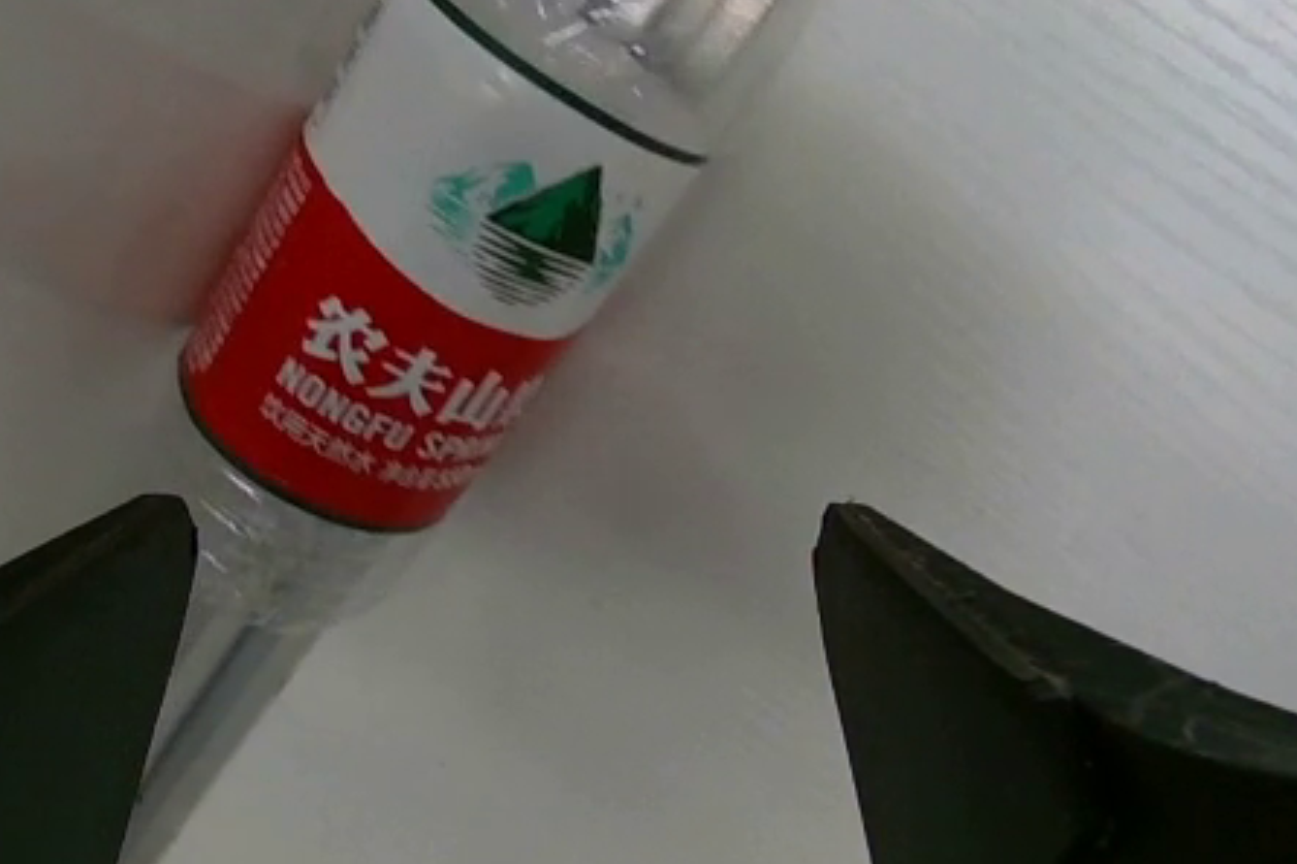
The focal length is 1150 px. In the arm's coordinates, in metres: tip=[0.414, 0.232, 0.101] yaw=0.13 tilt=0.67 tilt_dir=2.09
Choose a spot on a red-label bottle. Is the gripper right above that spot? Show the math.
Red-label bottle: at (431, 301)
Where the gripper would land: (644, 366)
Error right in the picture ≈ -0.026 m
Error up in the picture ≈ 0.020 m
Picture right, in the arm's axes = (cos(yaw), sin(yaw)) = (cos(0.13), sin(0.13)) = (0.992, 0.130)
Picture up, in the arm's axes = (-sin(yaw), cos(yaw)) = (-0.130, 0.992)
Move = error right · picture right + error up · picture up = -0.026 · (0.992, 0.130) + 0.020 · (-0.130, 0.992) = (-0.028, 0.016) m
Goal = tip + move = (0.414, 0.232) + (-0.028, 0.016) = (0.386, 0.248) m
Length of the move = √((-0.028)² + 0.016²) = 0.032 m
Lined up (within 0.02 m)? 0.032 ≥ 0.02, so no
